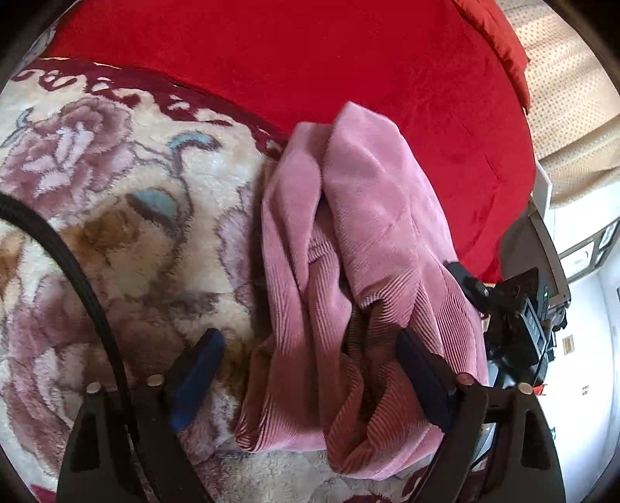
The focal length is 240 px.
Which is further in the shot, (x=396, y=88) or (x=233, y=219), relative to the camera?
(x=396, y=88)

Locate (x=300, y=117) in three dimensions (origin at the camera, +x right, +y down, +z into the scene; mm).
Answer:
(-11, -199, 273)

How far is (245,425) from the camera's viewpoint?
0.088 meters

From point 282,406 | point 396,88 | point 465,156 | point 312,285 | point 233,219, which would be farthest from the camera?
point 465,156

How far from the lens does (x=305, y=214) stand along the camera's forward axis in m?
0.123

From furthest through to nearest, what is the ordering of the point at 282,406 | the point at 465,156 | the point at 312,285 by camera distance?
1. the point at 465,156
2. the point at 312,285
3. the point at 282,406

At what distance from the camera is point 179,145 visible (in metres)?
0.129

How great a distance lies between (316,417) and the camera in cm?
9.6

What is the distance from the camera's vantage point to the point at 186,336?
9.1 centimetres

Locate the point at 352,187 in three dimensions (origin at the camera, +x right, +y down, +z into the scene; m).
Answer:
(0.025, -0.046, 0.129)

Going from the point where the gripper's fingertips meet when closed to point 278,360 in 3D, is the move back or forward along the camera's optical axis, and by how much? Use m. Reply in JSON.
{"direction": "back", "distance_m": 0.032}

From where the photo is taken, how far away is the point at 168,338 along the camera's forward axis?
0.086m

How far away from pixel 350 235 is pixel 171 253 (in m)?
0.090

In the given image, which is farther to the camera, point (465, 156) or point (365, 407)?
point (465, 156)

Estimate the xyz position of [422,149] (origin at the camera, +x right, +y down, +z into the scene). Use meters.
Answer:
(0.205, -0.212, 0.359)

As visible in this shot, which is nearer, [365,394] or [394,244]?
[365,394]

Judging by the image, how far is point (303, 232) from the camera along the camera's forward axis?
11.9cm

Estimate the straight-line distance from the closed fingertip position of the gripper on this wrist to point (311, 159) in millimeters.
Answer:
104

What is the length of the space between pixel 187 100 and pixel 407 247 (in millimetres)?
217

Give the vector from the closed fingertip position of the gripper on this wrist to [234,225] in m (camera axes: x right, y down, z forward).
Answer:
(-0.043, -0.058, 0.001)

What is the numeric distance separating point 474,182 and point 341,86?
0.382 metres

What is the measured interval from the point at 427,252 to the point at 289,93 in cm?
26.7

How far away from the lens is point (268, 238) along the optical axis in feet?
0.399

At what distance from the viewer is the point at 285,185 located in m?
0.130

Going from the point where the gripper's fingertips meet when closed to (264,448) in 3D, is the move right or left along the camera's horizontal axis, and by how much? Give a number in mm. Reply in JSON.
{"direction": "left", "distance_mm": 20}

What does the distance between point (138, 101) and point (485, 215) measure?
72.1 centimetres

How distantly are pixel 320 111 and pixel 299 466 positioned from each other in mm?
376
